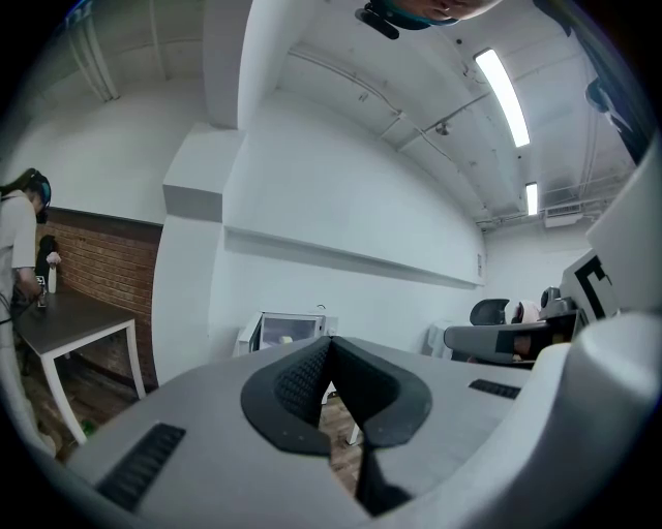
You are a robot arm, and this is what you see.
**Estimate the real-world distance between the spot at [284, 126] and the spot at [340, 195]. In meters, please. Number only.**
0.835

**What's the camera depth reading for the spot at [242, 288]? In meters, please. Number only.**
1.054

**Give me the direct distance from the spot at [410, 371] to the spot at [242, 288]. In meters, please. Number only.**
1.218

